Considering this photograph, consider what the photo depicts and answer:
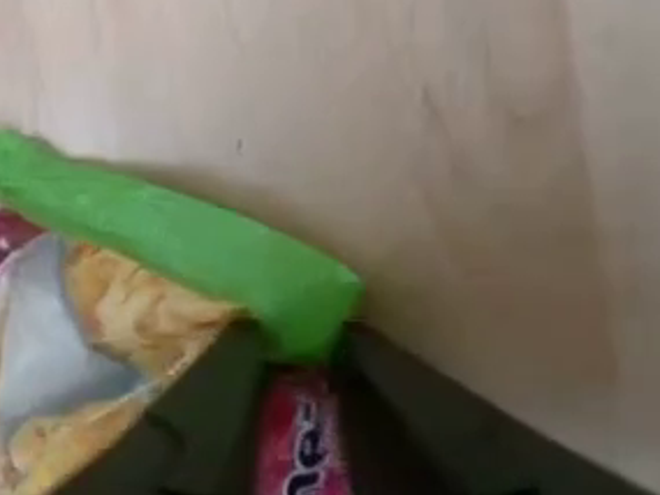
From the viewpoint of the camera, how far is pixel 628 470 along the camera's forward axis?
90 millimetres

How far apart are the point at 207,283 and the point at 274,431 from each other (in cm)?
2.0

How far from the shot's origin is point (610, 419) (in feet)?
0.293

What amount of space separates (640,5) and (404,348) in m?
0.048

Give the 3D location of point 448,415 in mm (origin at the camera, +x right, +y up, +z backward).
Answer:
(11, -17, -77)

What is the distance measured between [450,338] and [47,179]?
71 mm

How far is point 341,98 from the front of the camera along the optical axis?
9.5 centimetres

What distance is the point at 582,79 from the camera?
80 mm

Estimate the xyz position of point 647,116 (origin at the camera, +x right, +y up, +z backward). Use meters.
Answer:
(0.031, 0.013, -0.078)

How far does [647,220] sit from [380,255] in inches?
1.25

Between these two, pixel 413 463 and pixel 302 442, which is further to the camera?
pixel 302 442

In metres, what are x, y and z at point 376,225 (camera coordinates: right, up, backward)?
(0.006, 0.003, -0.098)

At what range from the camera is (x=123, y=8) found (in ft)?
0.364

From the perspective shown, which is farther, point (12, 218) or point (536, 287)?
point (12, 218)

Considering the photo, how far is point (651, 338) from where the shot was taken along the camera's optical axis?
8.4 cm

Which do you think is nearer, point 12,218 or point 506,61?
point 506,61

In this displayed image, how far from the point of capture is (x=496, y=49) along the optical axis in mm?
84

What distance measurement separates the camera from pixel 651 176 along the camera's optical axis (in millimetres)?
79

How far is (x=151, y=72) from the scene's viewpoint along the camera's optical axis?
11.2cm

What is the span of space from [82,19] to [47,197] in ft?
0.098

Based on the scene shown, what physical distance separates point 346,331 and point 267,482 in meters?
0.022
